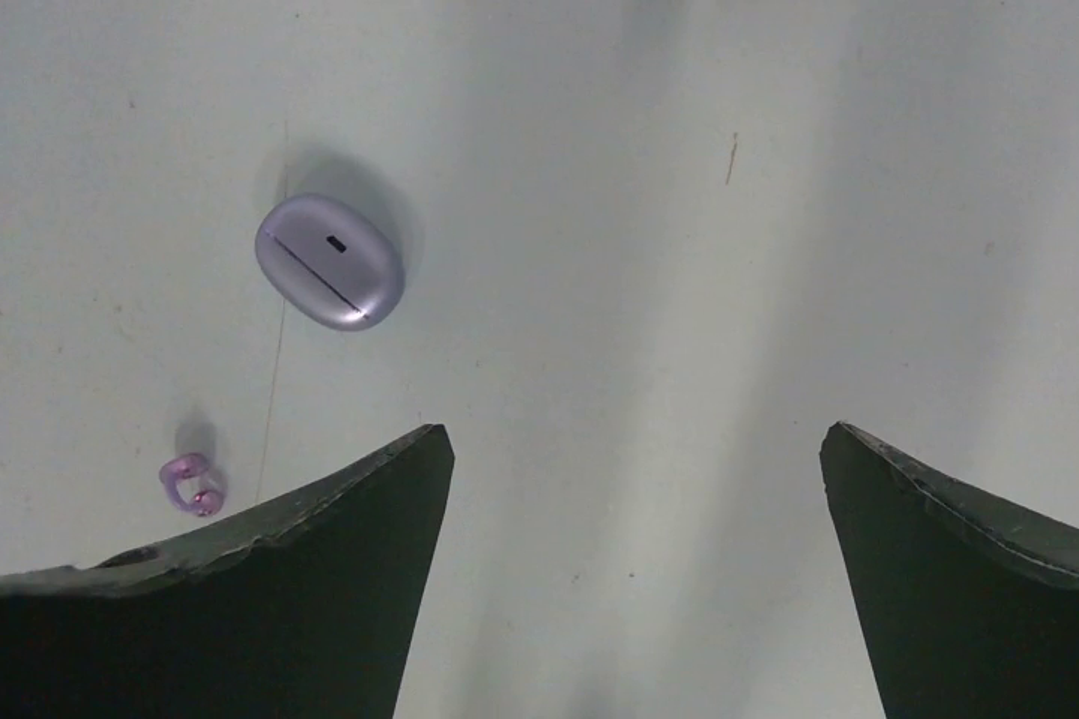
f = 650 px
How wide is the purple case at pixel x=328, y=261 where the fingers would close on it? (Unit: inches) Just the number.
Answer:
2.5
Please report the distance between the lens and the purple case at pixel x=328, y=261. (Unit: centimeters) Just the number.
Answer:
26.8
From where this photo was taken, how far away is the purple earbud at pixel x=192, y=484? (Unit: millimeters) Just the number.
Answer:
287
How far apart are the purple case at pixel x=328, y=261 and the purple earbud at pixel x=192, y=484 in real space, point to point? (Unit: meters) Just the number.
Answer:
0.122
